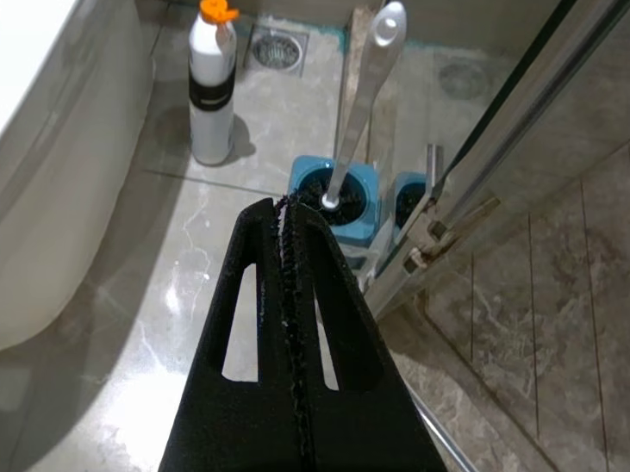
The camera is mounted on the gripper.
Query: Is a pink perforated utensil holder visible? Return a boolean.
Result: False
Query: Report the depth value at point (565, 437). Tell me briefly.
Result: Looks like 73.3 centimetres.
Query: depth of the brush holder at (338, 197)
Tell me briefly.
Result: Its depth is about 64.8 centimetres.
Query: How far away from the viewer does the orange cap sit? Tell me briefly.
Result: Roughly 61.0 centimetres.
